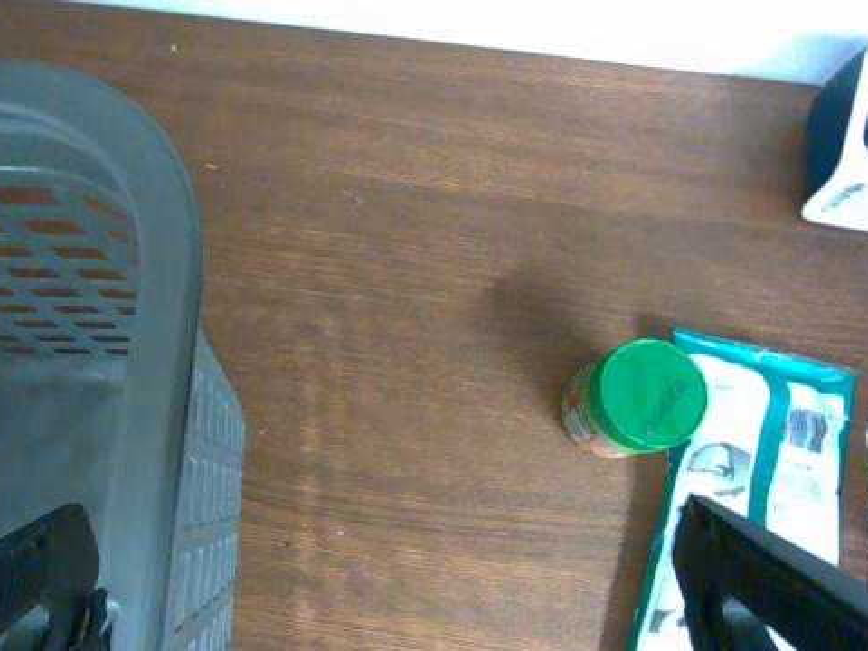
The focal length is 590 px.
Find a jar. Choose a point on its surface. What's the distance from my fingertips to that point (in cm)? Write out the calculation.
Where the fingertips would meet: at (383, 534), depth ≈ 9.5 cm
Jar: at (637, 395), depth ≈ 35.5 cm
Ahead = object depth - fingertip depth = 35.5 - 9.5 = 26.0 cm
Right of the fingertips ≈ 15.1 cm
Down from the fingertips ≈ 0.8 cm
Straight-line distance = √(ahead² + right² + down²) = √(26.0² + 15.1² + 0.8²) = 30.1 cm
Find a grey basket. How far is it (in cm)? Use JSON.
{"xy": [18, 387], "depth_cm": 41.4}
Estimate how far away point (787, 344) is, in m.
0.451
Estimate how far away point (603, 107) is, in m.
0.512
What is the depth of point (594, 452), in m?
0.424
